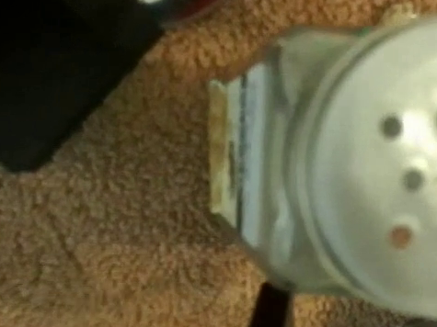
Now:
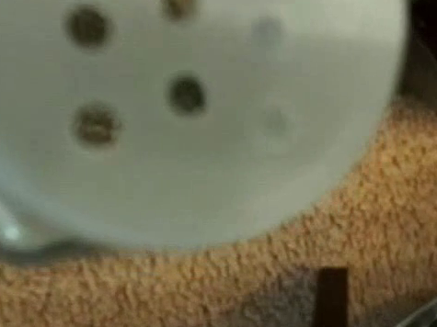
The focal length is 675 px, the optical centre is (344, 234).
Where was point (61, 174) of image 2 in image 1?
[374, 259]
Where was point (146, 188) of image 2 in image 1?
[416, 277]
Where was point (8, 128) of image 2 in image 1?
[356, 228]
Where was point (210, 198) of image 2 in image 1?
out of view
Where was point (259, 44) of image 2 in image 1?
out of view
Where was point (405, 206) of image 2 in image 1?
out of view
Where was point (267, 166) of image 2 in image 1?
out of view
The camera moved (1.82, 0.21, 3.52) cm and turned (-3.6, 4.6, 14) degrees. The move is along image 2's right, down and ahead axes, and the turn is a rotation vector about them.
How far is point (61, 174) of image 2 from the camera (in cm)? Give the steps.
In image 1: (374, 259)
Lens distortion: small
Corrected for the turn = (374, 259) rotated by (3.6, -4.6, -14) degrees = (320, 216)
Shift in x = 320 - 61 = 259 px
Pixels from centre = 320 - 344 = -24 px
Depth = (focal length * move right - pixels from centre * move ahead) / shift = (675 * 1.82 - (-24) * 3.52) / 259 = (1228.5 - (-84.48)) / 259 = 1312.98 / 259 = 5.1 cm
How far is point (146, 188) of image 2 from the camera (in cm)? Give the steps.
In image 1: (416, 277)
Lens distortion: small
Corrected for the turn = (416, 277) rotated by (3.6, -4.6, -14) degrees = (365, 223)
Shift in x = 365 - 146 = 219 px
Pixels from centre = 365 - 344 = 21 px
Depth = (focal length * move right - pixels from centre * move ahead) / shift = (675 * 1.82 - 21 * 3.52) / 219 = (1228.5 - 73.92) / 219 = 1154.58 / 219 = 5.3 cm
